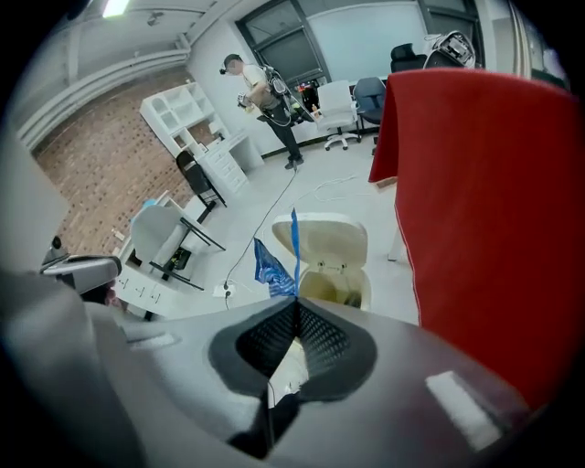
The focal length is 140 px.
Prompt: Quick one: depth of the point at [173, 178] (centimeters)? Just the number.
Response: 154

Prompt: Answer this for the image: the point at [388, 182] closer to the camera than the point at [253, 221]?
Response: yep

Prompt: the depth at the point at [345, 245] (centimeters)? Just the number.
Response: 23

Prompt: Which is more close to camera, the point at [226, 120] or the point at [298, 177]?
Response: point at [298, 177]

